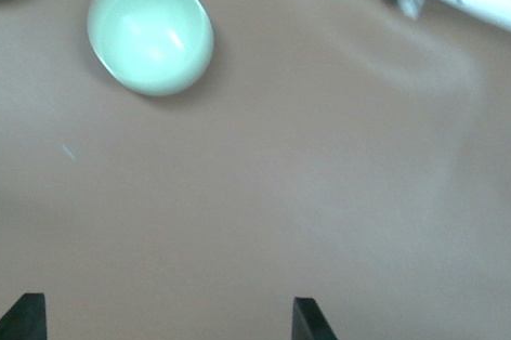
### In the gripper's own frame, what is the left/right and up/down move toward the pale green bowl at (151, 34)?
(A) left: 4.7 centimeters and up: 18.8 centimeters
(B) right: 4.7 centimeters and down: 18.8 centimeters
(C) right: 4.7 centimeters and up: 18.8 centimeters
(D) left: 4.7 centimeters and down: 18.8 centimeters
A

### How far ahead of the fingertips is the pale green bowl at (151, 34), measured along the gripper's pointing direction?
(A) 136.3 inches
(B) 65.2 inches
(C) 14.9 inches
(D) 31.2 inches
C

